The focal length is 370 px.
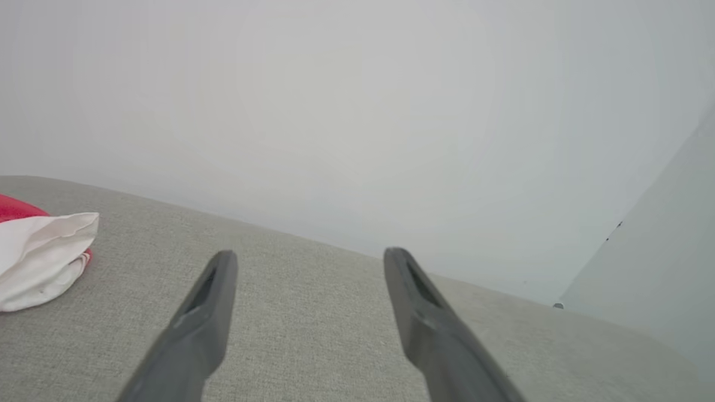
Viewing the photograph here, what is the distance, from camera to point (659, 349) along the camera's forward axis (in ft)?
1.74

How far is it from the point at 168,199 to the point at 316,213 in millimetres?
240

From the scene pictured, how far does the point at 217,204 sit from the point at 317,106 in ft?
0.73

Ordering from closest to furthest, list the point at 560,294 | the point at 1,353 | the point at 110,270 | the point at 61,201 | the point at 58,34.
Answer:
the point at 1,353
the point at 110,270
the point at 61,201
the point at 58,34
the point at 560,294

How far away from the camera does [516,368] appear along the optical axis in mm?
358

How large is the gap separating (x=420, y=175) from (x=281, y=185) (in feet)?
0.76

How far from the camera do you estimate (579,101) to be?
0.64 m

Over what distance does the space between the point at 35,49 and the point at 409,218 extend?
615 millimetres

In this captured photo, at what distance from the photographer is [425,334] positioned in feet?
0.25

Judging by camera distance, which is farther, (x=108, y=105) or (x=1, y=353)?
(x=108, y=105)

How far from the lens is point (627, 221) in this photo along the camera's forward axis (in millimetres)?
840

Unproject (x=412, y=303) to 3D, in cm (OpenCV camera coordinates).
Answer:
(1.1, 2.2, 8.1)

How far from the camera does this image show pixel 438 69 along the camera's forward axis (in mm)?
566

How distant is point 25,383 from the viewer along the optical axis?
188 mm

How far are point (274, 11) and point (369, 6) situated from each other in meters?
0.13

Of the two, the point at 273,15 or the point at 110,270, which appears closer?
the point at 110,270

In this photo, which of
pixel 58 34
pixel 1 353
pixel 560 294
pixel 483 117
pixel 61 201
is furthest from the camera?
pixel 560 294

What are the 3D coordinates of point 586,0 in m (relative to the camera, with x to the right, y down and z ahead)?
(0.337, -0.297, 0.574)

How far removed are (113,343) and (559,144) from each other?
702mm

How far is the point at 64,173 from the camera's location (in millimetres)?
502

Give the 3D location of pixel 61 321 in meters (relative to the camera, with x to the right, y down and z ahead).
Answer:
(-0.208, 0.085, 0.232)

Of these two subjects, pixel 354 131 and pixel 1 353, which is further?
pixel 354 131

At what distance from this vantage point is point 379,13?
1.678ft
